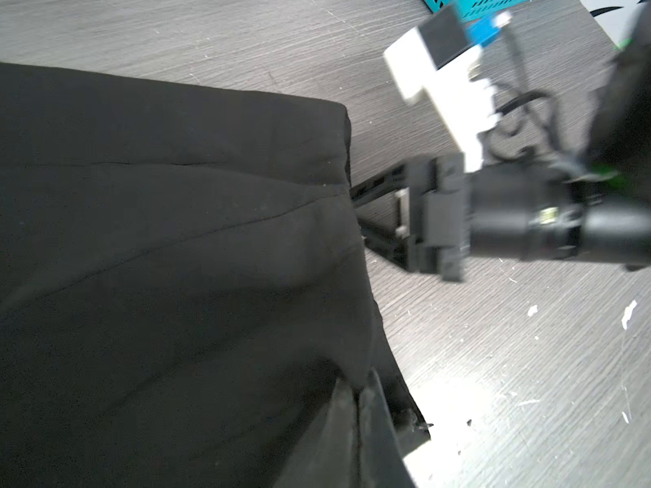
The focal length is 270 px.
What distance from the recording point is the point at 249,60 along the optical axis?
0.902ft

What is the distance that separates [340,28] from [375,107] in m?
0.10

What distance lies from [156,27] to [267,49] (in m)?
0.10

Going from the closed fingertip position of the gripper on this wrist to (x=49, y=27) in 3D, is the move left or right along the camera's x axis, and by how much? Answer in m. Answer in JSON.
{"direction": "left", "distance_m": 0.250}

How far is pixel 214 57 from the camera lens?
0.892 ft

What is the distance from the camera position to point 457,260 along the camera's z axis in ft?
0.46

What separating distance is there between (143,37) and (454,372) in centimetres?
39.8

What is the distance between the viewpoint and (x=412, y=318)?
0.746 ft

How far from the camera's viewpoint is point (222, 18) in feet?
0.94

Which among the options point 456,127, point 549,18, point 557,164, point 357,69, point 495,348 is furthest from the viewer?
point 549,18

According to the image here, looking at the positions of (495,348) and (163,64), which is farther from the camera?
(163,64)

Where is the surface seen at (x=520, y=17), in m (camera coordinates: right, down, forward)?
(0.271, -0.294, 0.340)

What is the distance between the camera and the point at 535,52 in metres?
0.33

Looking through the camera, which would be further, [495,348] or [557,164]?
[495,348]

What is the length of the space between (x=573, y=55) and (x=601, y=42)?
70mm

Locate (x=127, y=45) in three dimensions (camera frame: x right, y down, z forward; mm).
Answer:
(-179, -170, 266)

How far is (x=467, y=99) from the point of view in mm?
158

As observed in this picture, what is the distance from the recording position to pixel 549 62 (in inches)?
12.77

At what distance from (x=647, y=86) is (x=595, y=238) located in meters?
0.07

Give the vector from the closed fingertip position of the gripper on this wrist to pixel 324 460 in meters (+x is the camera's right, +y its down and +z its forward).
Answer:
(-0.010, -0.004, -0.035)

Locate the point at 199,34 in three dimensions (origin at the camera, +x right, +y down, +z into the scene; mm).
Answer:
(-122, -194, 277)

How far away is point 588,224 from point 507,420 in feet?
0.56

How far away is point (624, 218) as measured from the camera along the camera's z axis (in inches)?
4.72

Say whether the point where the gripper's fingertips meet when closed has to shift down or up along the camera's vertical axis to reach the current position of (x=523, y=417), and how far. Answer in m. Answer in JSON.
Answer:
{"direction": "down", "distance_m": 0.087}

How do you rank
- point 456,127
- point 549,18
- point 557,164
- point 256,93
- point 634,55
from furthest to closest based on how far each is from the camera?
point 549,18
point 256,93
point 456,127
point 557,164
point 634,55

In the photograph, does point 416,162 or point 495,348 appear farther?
point 495,348

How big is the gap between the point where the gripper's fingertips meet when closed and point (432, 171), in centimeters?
11.9
